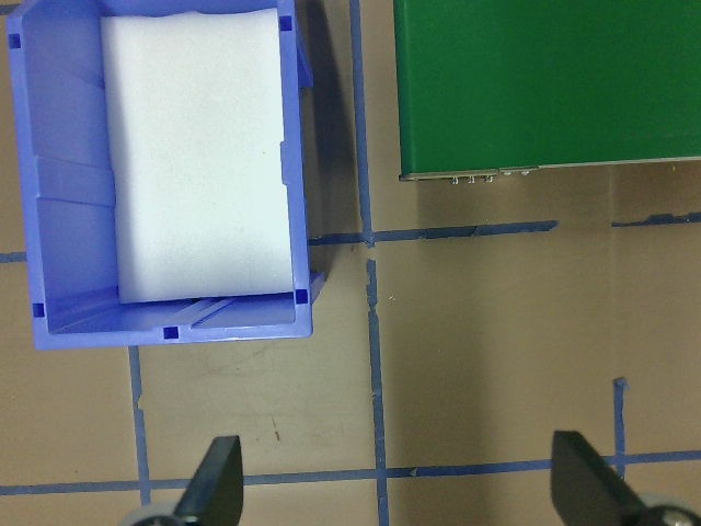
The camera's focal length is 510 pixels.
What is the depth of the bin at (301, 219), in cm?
36.0
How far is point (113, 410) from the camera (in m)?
0.51
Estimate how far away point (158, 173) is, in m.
0.45
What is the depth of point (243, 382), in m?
0.50
